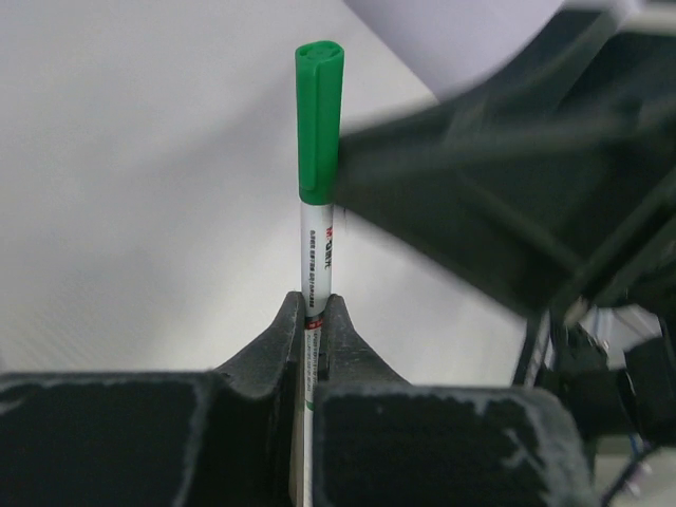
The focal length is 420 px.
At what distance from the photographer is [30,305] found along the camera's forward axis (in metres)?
0.238

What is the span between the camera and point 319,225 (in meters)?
0.121

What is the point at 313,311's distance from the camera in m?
0.128

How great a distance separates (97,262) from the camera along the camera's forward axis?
0.265 meters

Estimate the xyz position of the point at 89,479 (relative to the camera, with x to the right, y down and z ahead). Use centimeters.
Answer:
(-1.8, 1.6, 3.0)

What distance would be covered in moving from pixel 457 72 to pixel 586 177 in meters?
0.510

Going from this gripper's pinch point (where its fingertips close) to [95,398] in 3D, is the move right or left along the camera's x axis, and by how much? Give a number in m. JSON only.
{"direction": "left", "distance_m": 0.021}

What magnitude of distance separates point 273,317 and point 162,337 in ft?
0.258

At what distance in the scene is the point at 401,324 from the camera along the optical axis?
0.366 m

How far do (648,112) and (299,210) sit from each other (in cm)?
27.9

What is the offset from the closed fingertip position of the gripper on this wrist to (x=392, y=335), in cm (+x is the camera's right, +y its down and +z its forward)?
(4.7, 4.9, 20.7)

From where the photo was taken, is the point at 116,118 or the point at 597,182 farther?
the point at 116,118

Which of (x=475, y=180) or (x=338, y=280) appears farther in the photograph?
(x=338, y=280)

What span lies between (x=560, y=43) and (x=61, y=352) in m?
0.284

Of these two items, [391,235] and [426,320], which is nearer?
[391,235]

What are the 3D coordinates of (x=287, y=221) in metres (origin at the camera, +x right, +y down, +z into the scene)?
(-0.041, -0.030, 0.351)

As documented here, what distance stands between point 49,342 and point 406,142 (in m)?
0.234

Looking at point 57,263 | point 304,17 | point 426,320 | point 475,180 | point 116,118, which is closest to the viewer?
point 475,180

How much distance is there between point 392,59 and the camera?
21.03 inches

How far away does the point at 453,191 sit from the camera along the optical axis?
0.365ft

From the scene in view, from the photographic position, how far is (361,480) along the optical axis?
30 mm

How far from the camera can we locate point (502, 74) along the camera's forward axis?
143 millimetres

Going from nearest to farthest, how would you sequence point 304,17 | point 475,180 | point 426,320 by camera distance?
1. point 475,180
2. point 426,320
3. point 304,17

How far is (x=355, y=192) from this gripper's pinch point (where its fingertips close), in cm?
5.6

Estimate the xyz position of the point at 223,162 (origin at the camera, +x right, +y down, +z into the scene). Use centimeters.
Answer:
(-9.4, -7.8, 34.4)

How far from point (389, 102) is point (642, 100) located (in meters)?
0.406

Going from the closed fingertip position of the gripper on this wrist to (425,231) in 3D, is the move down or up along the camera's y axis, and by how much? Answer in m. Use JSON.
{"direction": "up", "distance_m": 0.026}
